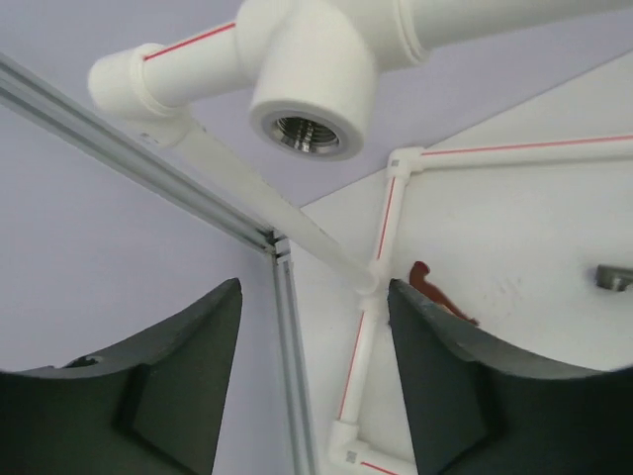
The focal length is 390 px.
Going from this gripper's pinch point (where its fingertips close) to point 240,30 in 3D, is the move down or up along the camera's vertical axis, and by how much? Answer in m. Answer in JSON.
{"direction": "up", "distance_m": 0.096}

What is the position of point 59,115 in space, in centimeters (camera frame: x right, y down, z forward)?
(-25.5, -12.6, 37.7)

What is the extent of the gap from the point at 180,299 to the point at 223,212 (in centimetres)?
15.8

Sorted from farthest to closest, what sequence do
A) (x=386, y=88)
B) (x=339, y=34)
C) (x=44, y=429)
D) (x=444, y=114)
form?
(x=444, y=114), (x=386, y=88), (x=339, y=34), (x=44, y=429)

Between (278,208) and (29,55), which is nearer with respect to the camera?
(278,208)

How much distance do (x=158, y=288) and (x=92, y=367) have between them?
1.351 feet

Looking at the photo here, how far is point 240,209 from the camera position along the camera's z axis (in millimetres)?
599

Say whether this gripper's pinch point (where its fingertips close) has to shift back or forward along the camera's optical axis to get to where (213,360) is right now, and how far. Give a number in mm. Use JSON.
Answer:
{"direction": "back", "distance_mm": 36}

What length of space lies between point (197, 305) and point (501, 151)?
46.1cm

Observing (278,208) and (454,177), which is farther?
(454,177)

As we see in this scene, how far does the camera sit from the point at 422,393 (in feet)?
0.347

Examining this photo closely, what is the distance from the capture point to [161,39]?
0.359 metres

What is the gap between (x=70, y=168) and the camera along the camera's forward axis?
400mm

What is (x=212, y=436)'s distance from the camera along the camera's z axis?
0.372 feet

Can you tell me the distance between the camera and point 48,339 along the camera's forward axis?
327 mm

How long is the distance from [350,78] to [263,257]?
0.570 meters

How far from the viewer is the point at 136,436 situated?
0.068 m

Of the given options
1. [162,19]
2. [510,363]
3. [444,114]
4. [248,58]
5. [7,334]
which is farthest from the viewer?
[444,114]

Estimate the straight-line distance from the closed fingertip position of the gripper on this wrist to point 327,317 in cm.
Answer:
39.5

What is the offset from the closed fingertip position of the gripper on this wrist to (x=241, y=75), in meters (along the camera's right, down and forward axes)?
(-0.030, -0.086, 0.010)

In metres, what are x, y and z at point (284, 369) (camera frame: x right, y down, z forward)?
(-0.051, 0.184, 0.566)

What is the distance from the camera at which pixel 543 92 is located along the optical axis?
494mm

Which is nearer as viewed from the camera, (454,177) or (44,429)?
(44,429)

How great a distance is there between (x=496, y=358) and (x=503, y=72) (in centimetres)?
48.4

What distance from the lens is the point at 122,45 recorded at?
356 millimetres

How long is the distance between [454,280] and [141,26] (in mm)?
419

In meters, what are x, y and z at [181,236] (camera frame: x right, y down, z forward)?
(-0.184, -0.010, 0.516)
